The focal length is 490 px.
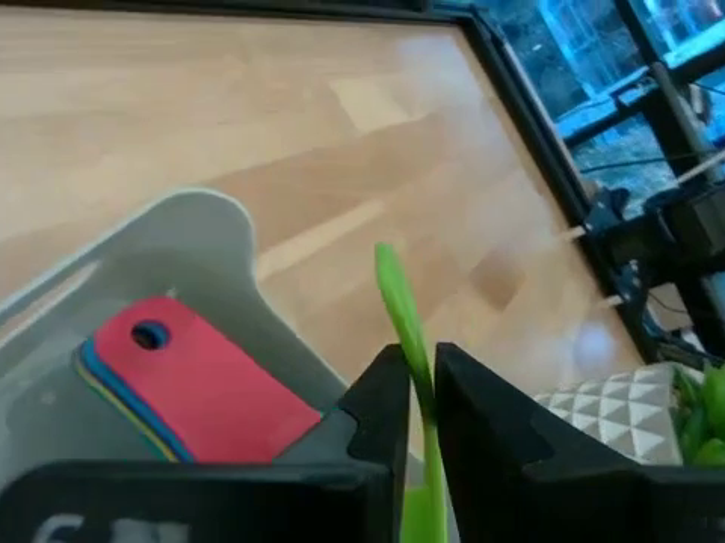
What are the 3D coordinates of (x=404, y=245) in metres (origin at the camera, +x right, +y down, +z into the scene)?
(0.031, -0.020, 0.363)

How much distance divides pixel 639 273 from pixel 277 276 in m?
0.639

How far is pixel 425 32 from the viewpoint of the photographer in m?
0.548

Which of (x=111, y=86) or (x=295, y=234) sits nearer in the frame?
(x=111, y=86)

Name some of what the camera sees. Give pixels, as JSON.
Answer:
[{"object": "handle", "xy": [401, 299]}]

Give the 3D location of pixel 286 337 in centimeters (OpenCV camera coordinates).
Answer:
(-2.9, 2.5, 18.5)

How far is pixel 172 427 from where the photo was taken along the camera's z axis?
143 millimetres

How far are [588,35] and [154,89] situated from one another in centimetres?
320.8

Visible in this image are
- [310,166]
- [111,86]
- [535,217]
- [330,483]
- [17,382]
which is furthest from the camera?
[535,217]

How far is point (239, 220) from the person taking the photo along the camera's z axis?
0.529ft

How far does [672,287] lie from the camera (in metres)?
0.973

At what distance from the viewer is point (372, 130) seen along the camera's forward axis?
0.392 meters

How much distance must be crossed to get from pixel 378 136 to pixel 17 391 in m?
0.303

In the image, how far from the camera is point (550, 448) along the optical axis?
0.200 feet

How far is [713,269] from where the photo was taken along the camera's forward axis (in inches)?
36.43

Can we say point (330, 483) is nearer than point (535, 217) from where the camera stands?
Yes

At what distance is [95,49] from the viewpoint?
9.41 inches

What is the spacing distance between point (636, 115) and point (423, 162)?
805 mm
